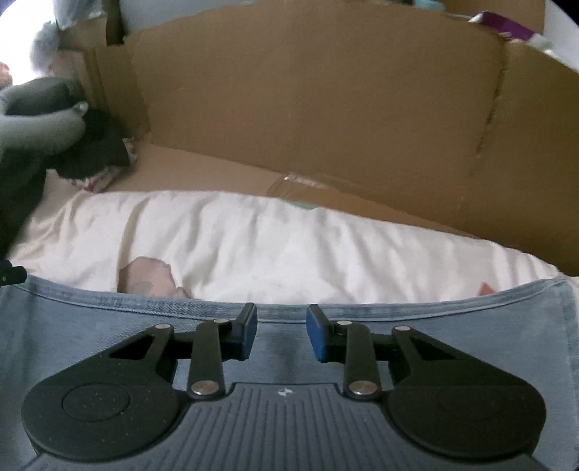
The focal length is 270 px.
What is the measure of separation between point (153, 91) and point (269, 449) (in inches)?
18.91

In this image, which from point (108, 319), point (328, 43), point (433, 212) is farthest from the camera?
point (433, 212)

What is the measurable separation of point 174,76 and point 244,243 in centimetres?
29.7

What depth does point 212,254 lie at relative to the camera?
0.688 ft

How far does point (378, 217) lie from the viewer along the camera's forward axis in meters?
0.254

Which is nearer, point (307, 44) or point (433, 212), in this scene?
point (307, 44)

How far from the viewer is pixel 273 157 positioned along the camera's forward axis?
1.044 ft

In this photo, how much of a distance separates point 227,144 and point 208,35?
6.27 inches

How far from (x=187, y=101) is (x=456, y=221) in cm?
38.6

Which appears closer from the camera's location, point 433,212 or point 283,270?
point 283,270

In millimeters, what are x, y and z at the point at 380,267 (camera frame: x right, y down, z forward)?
(75, 16, 194)

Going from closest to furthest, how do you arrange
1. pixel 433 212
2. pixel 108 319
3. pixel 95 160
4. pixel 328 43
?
pixel 108 319 < pixel 328 43 < pixel 433 212 < pixel 95 160

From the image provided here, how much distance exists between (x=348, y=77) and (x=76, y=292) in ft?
1.024

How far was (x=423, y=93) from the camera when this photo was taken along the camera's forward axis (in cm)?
17.6

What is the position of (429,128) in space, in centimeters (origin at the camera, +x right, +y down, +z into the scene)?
(13.1, -10.6, 19.4)

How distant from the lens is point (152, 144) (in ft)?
1.328

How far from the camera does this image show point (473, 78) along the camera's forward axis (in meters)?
0.138

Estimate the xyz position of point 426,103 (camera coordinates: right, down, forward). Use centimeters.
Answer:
(12.4, -12.4, 18.0)

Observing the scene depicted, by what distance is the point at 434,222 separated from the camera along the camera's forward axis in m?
0.248

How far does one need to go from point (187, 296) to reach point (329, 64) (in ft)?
0.785

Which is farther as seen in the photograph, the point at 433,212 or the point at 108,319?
the point at 433,212

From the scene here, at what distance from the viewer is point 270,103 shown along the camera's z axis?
271 millimetres

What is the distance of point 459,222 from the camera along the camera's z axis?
0.232m
